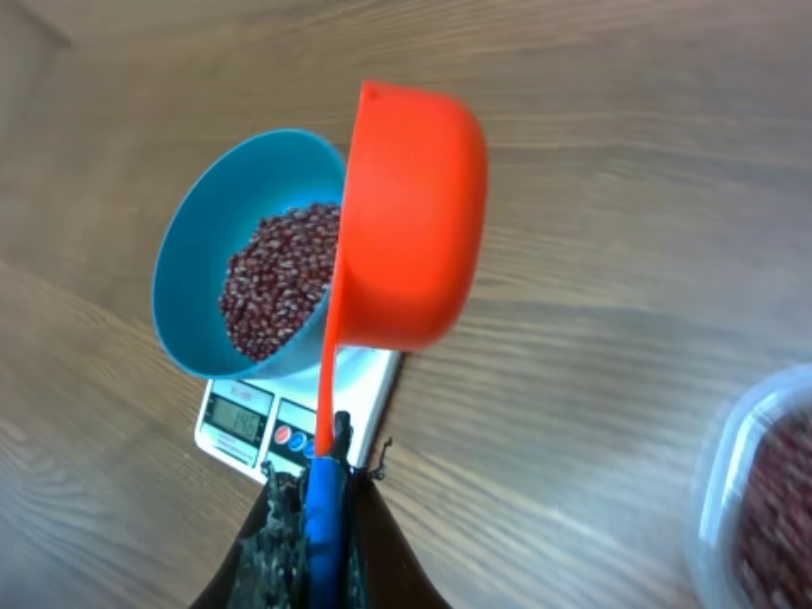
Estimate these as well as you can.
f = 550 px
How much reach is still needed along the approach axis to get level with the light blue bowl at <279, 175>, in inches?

12.9 in.

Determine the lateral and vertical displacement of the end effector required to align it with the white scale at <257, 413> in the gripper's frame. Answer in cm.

6.0 cm to the left; 17.2 cm down.

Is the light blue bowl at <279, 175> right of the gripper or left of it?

Left.

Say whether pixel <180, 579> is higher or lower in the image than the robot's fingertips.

Lower.

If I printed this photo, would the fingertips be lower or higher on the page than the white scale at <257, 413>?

Lower.

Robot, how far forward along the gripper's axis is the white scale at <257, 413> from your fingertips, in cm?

26.2 cm.

